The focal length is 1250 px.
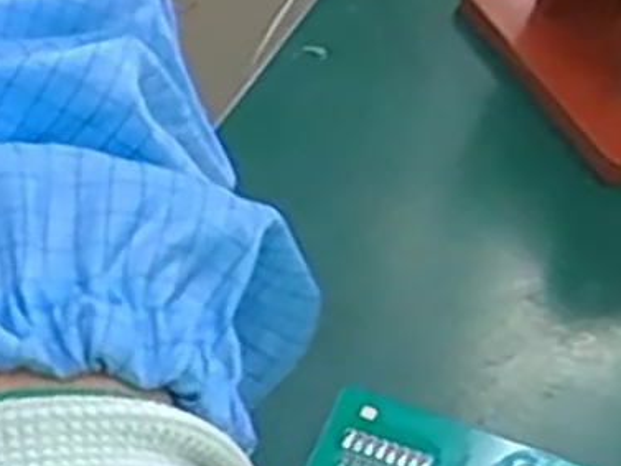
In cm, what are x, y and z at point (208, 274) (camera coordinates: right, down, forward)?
(-1.6, 0.7, 20.0)

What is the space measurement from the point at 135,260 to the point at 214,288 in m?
0.015

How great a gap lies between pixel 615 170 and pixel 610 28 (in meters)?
0.071

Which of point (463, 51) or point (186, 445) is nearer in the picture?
point (186, 445)

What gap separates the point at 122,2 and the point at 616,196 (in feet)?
0.797

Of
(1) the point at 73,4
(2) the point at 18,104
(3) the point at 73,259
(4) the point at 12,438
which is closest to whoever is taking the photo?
(4) the point at 12,438

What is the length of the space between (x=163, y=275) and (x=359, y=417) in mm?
105

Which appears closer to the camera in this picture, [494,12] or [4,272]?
[4,272]

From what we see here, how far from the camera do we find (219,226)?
7.99 inches

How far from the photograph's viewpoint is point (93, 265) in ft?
0.624

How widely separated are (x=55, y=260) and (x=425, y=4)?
0.384 m

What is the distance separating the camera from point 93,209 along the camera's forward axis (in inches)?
7.68

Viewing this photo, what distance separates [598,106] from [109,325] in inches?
12.66

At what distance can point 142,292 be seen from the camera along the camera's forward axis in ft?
0.626

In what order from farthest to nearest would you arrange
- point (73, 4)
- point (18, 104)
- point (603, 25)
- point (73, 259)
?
point (603, 25)
point (73, 4)
point (18, 104)
point (73, 259)

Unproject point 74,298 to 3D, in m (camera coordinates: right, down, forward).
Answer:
(-0.035, 0.010, 0.185)

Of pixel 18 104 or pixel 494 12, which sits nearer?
pixel 18 104

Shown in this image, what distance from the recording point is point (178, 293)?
0.640 feet

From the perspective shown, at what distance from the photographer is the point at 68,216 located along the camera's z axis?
0.194m

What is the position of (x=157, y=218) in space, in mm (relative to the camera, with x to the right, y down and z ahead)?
(-24, -2, 198)

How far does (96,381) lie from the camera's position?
18.1 centimetres

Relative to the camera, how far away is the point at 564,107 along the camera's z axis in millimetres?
464

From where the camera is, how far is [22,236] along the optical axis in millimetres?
189
